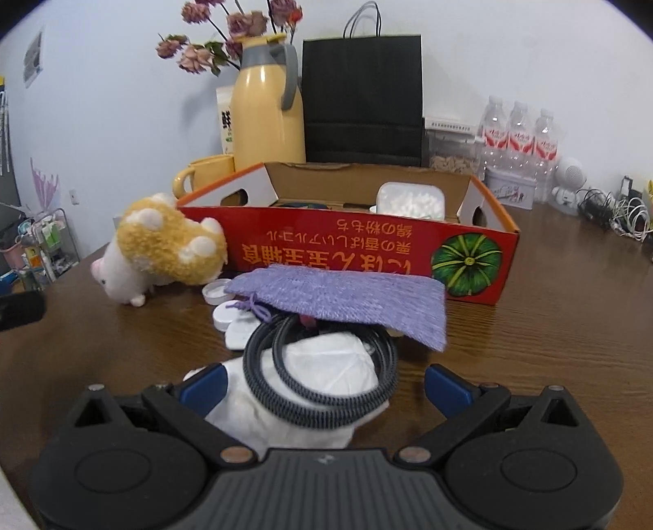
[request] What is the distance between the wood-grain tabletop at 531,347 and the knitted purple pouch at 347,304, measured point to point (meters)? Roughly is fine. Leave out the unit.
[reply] 0.15
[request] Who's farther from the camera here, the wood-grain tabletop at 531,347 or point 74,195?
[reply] point 74,195
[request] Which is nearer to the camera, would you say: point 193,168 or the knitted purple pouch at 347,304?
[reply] knitted purple pouch at 347,304
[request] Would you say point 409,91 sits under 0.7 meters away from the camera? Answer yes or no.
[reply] Yes
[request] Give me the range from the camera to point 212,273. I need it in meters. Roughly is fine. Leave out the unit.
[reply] 0.25
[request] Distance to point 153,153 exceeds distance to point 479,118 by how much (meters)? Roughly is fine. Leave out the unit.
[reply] 0.30
